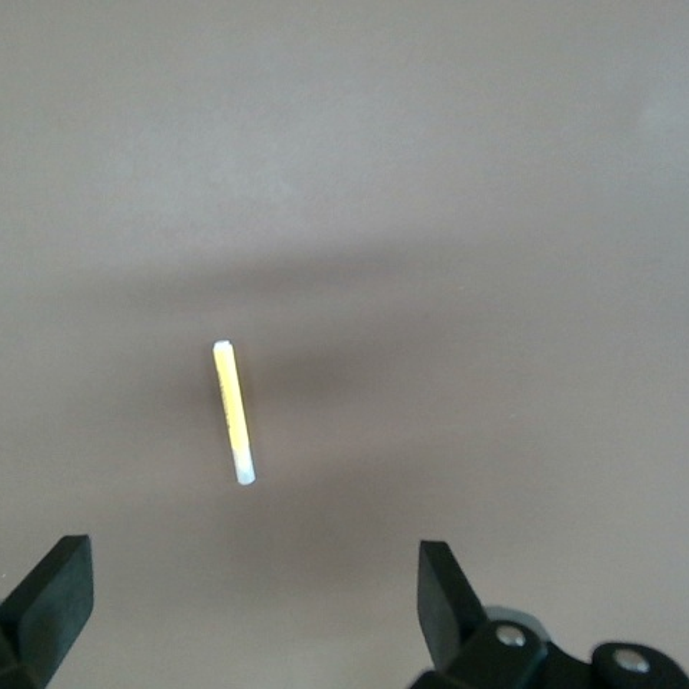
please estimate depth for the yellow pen The camera is 0.492 meters from the yellow pen.
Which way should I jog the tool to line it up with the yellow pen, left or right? The yellow pen? left.
